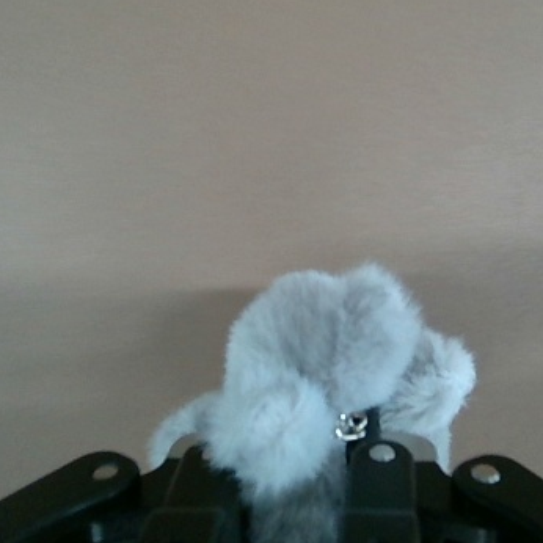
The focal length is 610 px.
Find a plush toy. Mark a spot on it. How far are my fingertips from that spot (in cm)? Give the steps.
Where the fingertips would meet: pixel (312, 431), depth ≈ 16.4 cm
Plush toy: pixel (325, 347), depth ≈ 13.5 cm
Ahead = object depth − fingertip depth = 13.5 − 16.4 = -2.9 cm
Right of the fingertips ≈ 0.5 cm
Down from the fingertips ≈ -3.0 cm
Straight-line distance = √(ahead² + right² + down²) = √((-2.9)² + 0.5² + (-3.0)²) = 4.2 cm
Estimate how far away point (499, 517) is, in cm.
10.1
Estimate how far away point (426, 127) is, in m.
0.217
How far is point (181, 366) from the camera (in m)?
0.199
